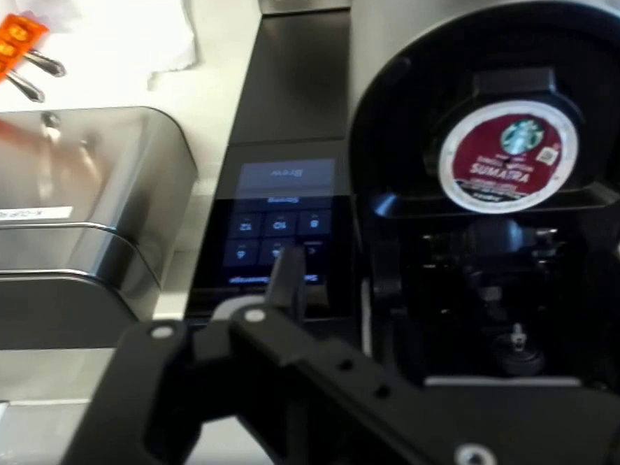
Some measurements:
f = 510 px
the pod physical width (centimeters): 5
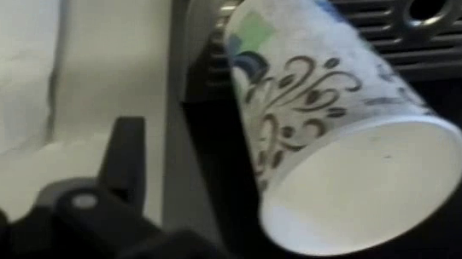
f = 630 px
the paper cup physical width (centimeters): 8
